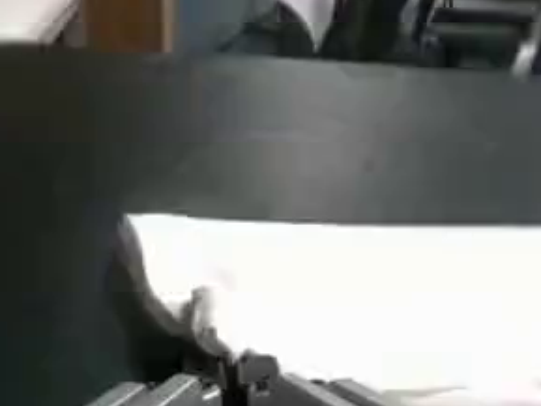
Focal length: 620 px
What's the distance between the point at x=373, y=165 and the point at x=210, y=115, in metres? Approximately 0.115 m
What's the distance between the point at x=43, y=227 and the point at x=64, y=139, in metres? Approximately 0.097 m
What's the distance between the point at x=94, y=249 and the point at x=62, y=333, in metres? Approximately 0.056 m
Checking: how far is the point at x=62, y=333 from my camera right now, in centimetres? Approximately 23.0 cm
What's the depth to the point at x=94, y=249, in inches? Approximately 10.9 in
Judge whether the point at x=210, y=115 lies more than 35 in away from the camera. No
